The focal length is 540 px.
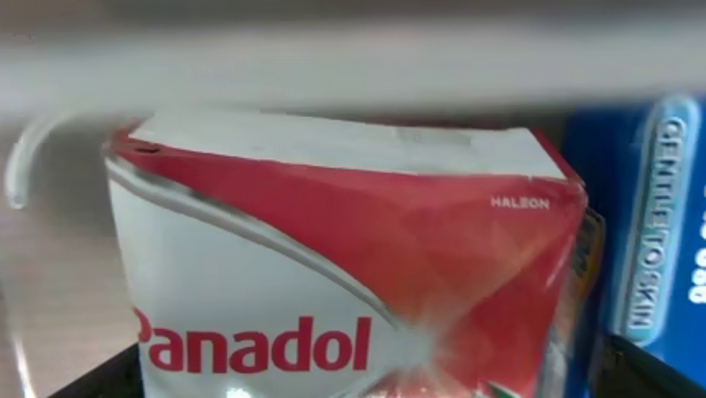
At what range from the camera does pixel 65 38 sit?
0.11m

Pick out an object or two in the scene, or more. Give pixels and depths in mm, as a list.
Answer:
- Panadol box (333, 291): 76 mm

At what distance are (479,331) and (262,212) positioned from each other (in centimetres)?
3.7

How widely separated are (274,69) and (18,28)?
5.1cm

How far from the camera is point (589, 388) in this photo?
0.09 meters

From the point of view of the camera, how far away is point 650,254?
0.270 feet

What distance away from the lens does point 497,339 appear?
0.265ft

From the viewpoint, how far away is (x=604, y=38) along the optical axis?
11.0 centimetres

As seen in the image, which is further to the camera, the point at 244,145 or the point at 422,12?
the point at 422,12

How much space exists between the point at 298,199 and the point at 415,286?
2.1 cm

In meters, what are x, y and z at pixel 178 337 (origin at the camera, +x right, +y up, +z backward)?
(-0.024, -0.019, -0.076)

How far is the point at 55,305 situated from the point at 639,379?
0.12 m

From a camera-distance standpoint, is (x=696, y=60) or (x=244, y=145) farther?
(x=696, y=60)

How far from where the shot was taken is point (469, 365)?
82 millimetres

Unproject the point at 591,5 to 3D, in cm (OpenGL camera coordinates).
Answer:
(5.0, 4.0, -10.8)

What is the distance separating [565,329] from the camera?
94 mm

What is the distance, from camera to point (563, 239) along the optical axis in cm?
7.7

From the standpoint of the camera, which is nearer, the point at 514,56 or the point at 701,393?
the point at 701,393
